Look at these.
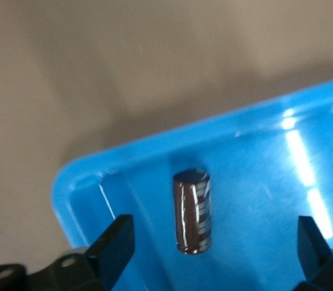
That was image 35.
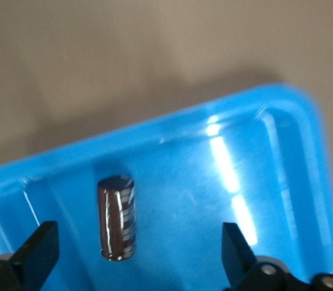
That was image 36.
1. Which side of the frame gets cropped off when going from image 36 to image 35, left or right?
Right
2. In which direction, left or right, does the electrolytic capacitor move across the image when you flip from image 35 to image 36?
Left
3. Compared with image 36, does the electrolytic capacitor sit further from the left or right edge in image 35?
Left
